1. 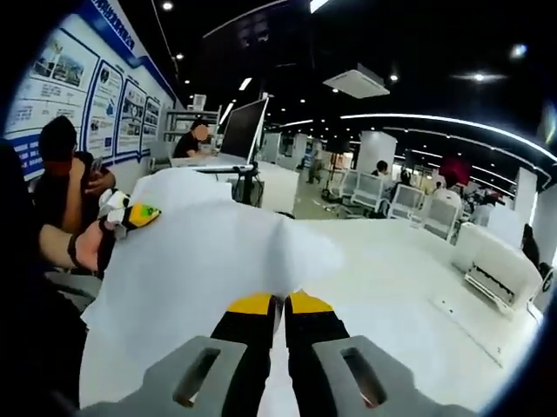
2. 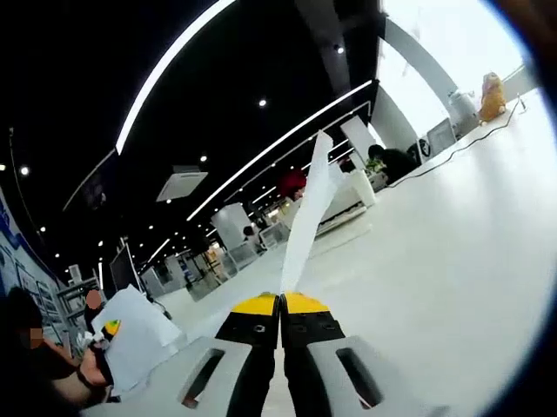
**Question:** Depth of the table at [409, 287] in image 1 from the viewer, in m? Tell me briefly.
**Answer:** Depth: 0.30m.

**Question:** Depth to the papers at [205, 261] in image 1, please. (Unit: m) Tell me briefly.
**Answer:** It's 0.16m away.

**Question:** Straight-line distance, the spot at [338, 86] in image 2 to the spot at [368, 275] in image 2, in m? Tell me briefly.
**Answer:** Somewhere around 4.23m.

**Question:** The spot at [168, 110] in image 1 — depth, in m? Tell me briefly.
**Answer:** 3.51m or so.

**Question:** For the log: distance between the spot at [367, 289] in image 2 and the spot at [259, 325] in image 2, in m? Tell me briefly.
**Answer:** Somewhere around 0.18m.

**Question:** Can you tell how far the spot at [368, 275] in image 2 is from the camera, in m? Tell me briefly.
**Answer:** Looks like 0.23m.

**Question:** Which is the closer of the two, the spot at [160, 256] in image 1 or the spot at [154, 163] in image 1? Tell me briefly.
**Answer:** The spot at [160, 256] in image 1 sits closer.

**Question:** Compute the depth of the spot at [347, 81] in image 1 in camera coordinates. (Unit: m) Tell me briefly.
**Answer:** The spot at [347, 81] in image 1 sits about 2.40m away.

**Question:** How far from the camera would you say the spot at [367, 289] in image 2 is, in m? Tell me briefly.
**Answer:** I'd estimate 0.20m.

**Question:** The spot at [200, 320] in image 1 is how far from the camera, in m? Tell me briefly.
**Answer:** About 0.13m from the camera.

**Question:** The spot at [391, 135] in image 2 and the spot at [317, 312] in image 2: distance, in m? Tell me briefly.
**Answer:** Estimated: 6.05m.

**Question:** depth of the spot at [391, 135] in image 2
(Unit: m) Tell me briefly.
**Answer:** 4.48m from the camera.

